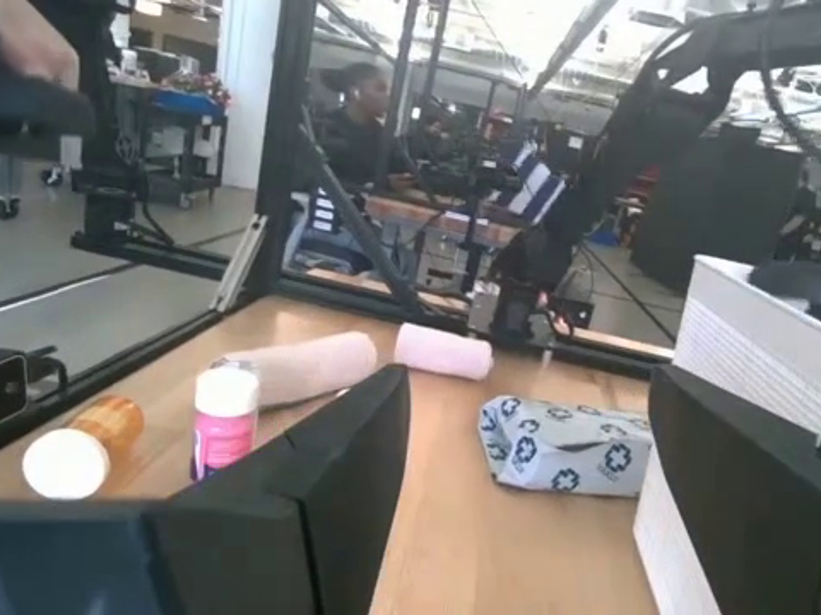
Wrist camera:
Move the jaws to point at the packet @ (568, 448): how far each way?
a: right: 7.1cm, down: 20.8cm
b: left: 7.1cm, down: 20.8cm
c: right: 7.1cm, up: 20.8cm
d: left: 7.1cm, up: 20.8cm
a
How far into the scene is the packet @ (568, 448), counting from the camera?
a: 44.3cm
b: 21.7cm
a
